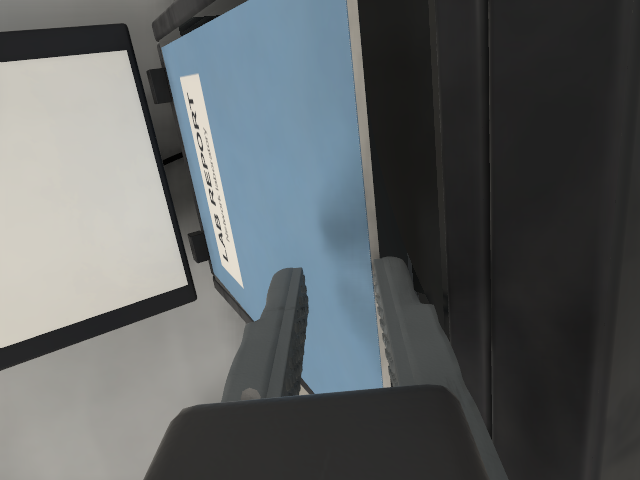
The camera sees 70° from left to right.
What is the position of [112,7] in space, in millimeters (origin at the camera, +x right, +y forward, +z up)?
(-214, 469, 240)

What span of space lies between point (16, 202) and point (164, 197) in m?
0.118

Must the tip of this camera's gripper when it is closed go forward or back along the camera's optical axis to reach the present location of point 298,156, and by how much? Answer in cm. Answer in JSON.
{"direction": "forward", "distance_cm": 2.9}

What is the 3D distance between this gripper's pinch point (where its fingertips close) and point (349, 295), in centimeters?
2.4

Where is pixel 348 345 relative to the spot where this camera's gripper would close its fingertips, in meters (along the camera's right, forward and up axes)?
(0.005, 0.038, -0.032)

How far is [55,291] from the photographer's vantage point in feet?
1.323

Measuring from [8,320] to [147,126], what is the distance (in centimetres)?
20.6

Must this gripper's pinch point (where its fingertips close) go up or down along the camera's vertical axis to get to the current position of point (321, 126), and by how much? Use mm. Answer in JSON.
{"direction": "up", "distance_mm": 59}

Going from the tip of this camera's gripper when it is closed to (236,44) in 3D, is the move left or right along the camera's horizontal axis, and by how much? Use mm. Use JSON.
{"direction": "left", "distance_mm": 49}

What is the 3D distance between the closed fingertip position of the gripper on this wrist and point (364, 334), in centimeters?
3.2

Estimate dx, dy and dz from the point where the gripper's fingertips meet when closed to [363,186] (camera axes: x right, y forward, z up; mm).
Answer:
(7, -12, 34)

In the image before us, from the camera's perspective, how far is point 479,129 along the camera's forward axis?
12.0 centimetres

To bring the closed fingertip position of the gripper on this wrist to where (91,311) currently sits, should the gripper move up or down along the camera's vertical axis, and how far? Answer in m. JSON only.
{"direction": "down", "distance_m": 0.051}

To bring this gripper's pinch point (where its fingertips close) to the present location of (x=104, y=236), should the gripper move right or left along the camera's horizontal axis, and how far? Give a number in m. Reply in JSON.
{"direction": "left", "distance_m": 0.204}

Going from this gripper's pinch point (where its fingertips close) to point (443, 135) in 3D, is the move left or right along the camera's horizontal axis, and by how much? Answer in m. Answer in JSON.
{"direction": "right", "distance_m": 0.028}

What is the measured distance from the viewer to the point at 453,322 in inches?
5.94

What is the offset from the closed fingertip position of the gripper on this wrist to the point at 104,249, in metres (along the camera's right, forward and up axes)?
(-0.205, 0.249, 0.007)

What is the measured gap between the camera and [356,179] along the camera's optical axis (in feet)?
0.520

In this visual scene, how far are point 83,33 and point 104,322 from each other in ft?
0.837

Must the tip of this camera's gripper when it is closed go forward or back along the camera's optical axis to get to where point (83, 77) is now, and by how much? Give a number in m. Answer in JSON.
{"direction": "forward", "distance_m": 0.210}
